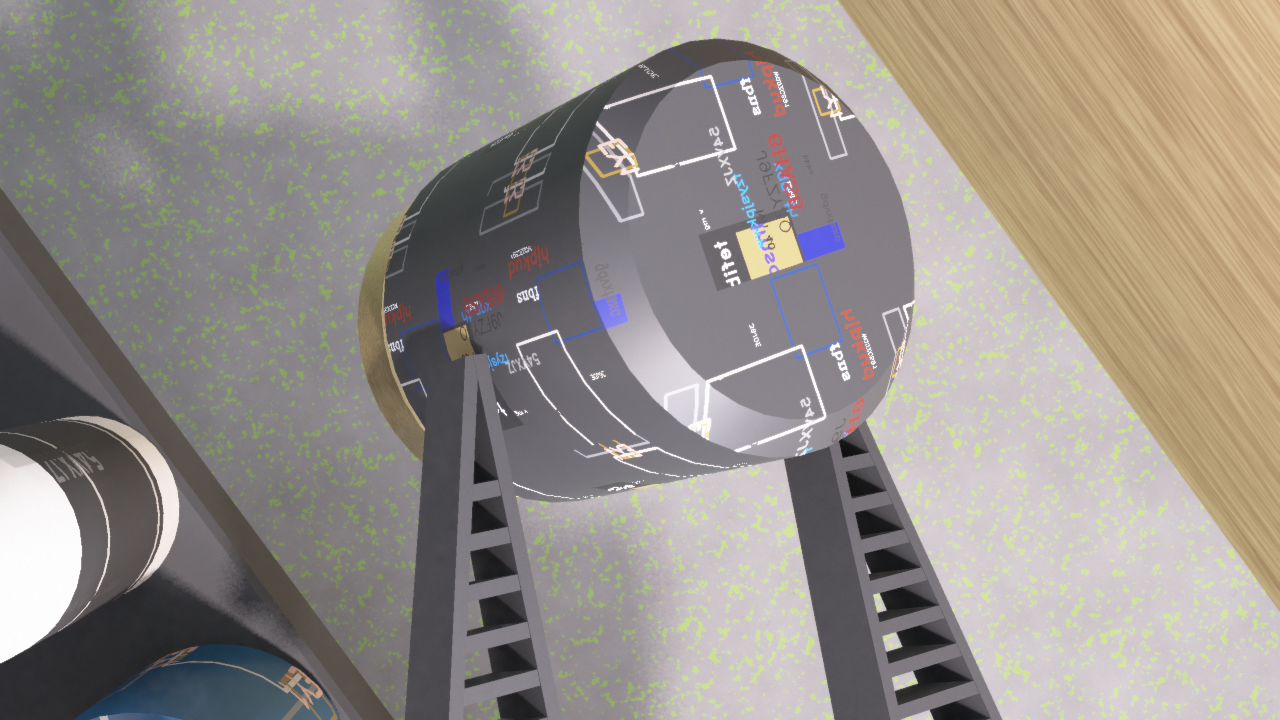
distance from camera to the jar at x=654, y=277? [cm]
~30.3 cm
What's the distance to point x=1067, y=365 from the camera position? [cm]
~112.1 cm
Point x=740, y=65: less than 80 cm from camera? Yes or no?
yes
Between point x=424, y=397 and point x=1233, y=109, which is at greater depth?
point x=1233, y=109
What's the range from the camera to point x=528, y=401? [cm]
~33.0 cm
